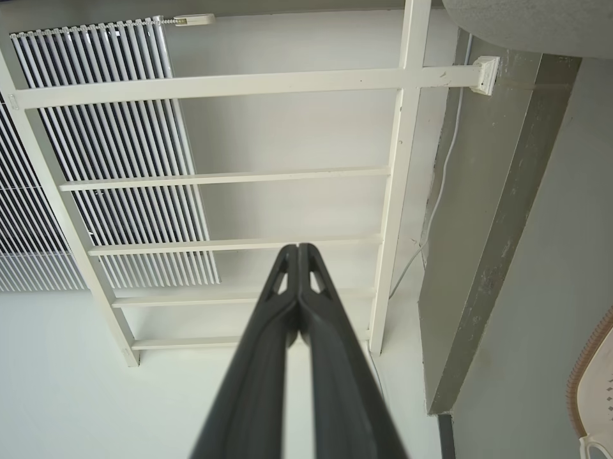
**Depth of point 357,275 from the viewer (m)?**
approximately 1.170 m

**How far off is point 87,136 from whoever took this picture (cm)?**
approximately 74.1 cm

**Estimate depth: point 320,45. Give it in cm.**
approximately 82.9 cm

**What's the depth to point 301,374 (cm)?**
approximately 103.8 cm

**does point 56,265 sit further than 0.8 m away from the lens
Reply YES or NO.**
YES

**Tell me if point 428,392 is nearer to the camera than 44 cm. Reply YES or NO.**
NO

